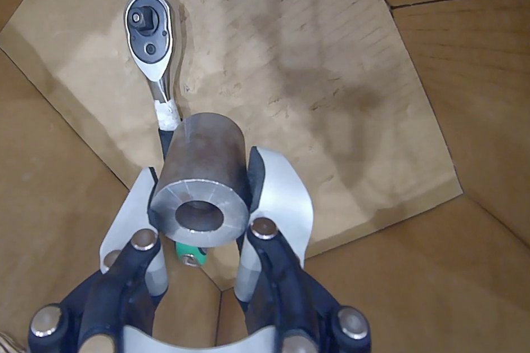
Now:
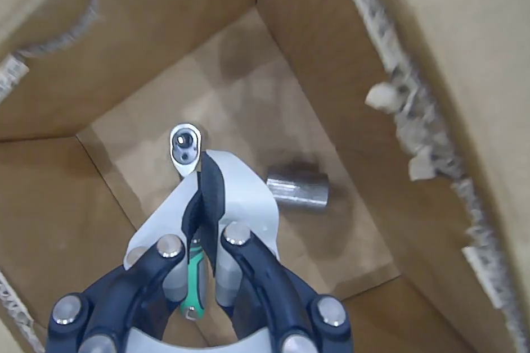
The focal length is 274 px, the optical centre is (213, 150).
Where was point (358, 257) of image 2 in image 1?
[408, 175]
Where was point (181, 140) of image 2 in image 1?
[139, 19]
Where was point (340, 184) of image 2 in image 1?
[395, 73]
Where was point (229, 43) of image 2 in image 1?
out of view
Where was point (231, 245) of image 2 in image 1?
on the gripper
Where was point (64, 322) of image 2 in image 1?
on the gripper
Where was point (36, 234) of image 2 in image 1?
out of view
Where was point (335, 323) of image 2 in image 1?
on the gripper
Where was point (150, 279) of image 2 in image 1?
on the gripper
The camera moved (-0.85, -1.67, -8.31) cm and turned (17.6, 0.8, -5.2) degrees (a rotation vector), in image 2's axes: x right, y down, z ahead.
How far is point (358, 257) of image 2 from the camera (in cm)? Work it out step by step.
In image 1: (408, 175)
Lens distortion: too large to triangulate
Depth: about 25.4 cm
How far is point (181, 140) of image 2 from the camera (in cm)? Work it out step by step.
In image 1: (139, 19)
Lens distortion: small
Without the rotation = (139, 19) rotated by (-17.6, -0.8, 5.2) degrees = (149, 106)
Shift in y = 106 - 140 = -34 px
Pixels from centre = 106 - 150 = -44 px
Depth = (focal length * move down - pixels from centre * move ahead) / shift = (274 * (-1.67) - (-44) * (-8.31)) / (-34) = (-457.58 - 365.64) / (-34) = -823.22 / (-34) = 24.2 cm
